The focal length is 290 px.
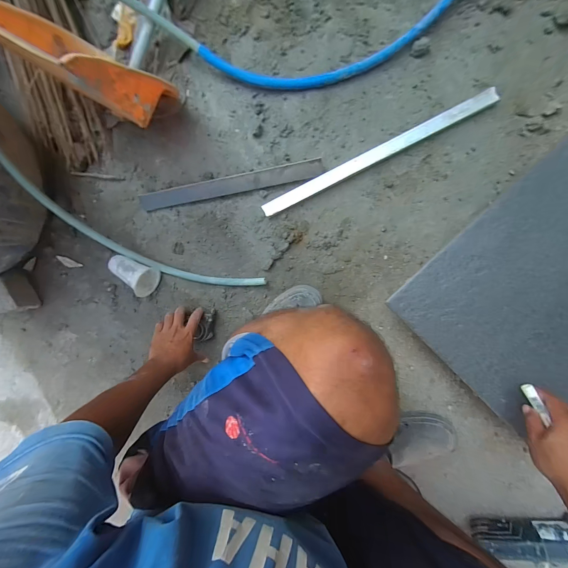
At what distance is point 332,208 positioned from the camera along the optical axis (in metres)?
0.626

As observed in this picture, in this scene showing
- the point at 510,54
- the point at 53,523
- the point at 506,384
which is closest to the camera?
the point at 53,523

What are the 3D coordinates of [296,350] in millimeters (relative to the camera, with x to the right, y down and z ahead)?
(9, 49, 205)

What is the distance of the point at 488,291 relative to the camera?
1.644 ft

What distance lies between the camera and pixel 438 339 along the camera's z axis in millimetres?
512

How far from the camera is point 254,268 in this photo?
0.647 m

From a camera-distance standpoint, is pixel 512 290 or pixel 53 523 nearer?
pixel 53 523

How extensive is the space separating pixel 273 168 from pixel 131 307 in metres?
0.456

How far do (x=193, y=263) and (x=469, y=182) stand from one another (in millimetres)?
605

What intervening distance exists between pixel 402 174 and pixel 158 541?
67.5 centimetres

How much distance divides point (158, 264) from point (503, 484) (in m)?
0.876

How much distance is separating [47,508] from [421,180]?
0.717 meters

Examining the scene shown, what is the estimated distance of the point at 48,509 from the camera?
7.10 inches

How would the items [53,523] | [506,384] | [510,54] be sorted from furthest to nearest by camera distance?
[510,54] → [506,384] → [53,523]

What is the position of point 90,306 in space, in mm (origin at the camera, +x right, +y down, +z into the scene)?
(-468, 57, 676)

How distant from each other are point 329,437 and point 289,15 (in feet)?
2.529

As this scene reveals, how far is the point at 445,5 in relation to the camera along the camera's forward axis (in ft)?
1.939

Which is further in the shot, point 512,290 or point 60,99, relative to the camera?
point 60,99

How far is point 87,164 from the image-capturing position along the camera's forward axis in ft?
2.164

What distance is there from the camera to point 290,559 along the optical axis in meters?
0.210

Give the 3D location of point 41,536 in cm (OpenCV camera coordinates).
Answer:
(-15.0, 15.7, 16.4)

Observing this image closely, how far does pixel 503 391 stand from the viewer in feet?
1.625

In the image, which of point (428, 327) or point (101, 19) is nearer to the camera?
point (428, 327)
